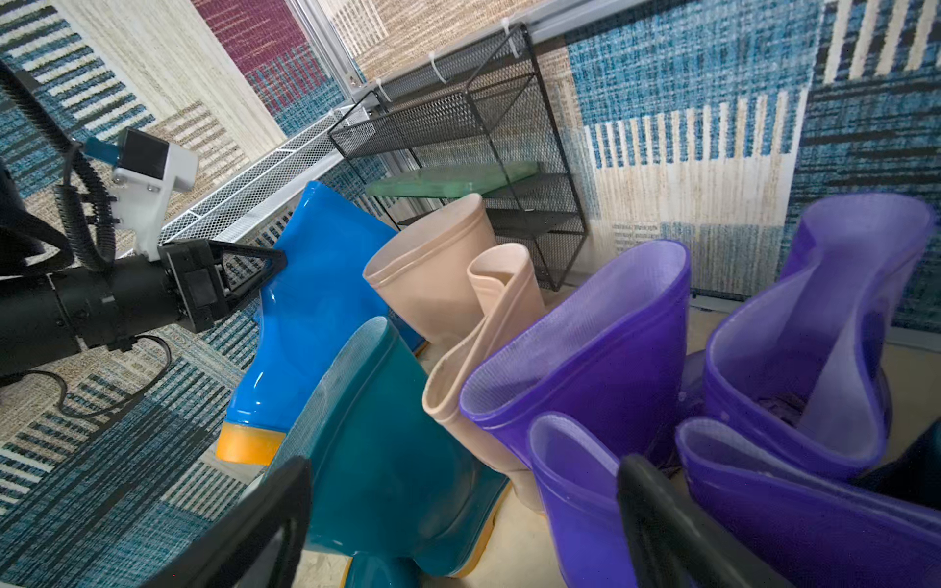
left/right distance from the fingertips to the purple boots at pixel (x=601, y=346)
No need to be exact. Write numbers in words. Answer: eight centimetres right
How far ahead of the fingertips, along the approach axis, is the purple boots at pixel (x=601, y=346)? No need to be exact. Write numbers in words. Answer: ten centimetres
